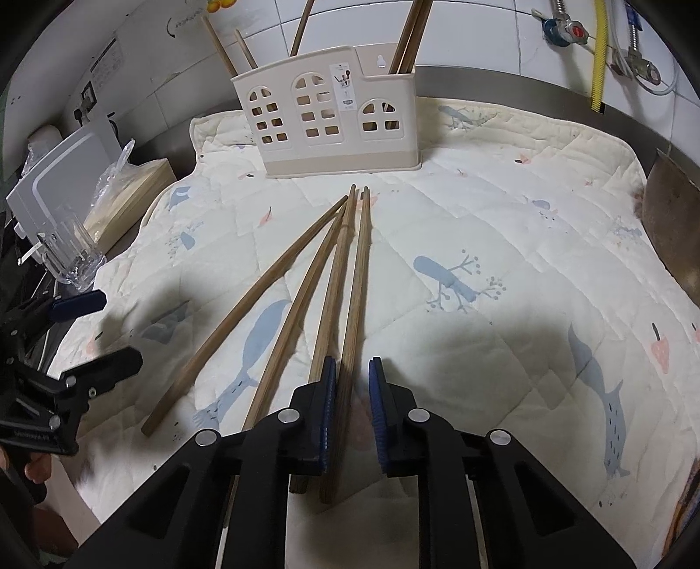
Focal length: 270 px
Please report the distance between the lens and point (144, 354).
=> Approximately 15.8 centimeters
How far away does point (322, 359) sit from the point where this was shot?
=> Approximately 13.2 centimeters
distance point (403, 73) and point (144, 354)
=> Approximately 32.2 centimeters
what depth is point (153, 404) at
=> Approximately 13.0 centimeters
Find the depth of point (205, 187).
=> Approximately 33.2 centimeters
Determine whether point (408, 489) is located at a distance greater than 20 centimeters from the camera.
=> No
